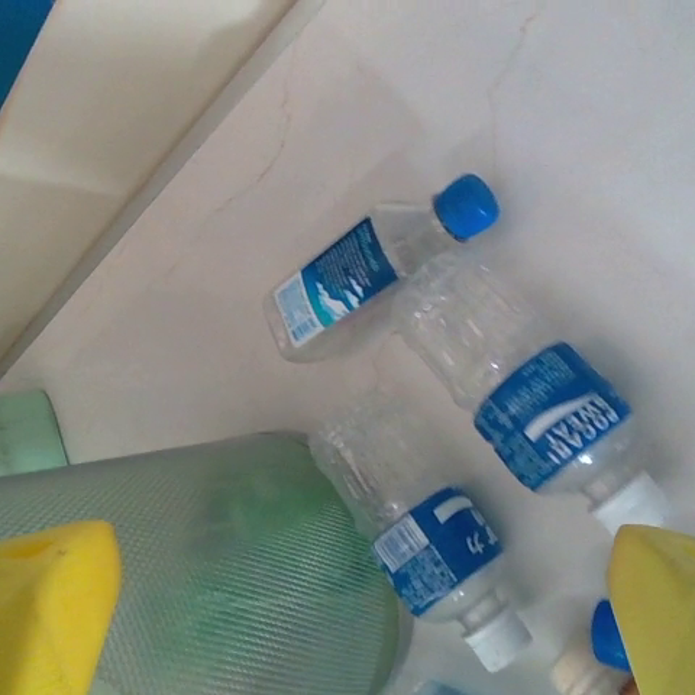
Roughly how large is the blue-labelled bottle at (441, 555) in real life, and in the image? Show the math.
Real size ~ 17.4 cm
Endpoints: (347, 411), (510, 661)
Size in pixels = sqrt((510 - 347)**2 + (661 - 411)**2) = 298 px
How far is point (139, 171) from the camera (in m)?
0.549
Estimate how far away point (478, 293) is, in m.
0.305
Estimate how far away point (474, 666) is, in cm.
34.8
